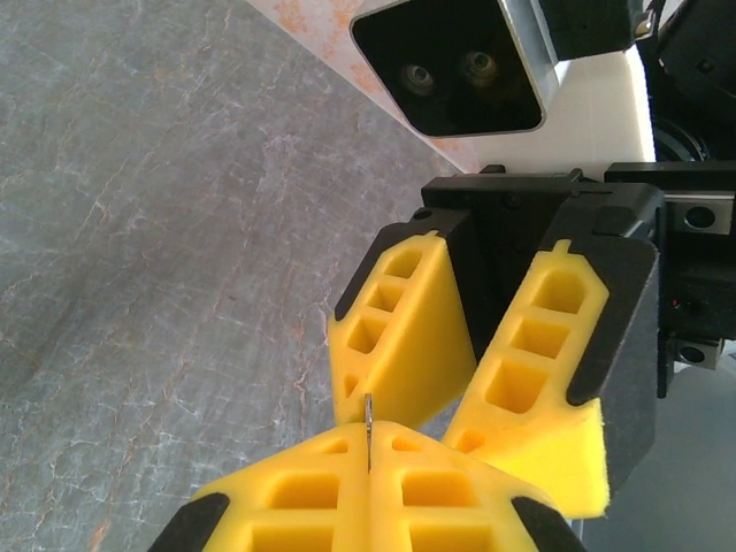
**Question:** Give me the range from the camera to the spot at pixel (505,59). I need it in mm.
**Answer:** about 101 mm

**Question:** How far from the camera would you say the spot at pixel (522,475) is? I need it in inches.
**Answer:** about 3.4 in

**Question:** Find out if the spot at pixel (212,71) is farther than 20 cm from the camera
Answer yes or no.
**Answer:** yes

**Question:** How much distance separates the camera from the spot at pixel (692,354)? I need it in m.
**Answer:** about 0.126 m

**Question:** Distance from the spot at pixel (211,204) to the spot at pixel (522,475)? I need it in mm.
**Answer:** about 385 mm

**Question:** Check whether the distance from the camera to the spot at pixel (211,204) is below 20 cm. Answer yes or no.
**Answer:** no

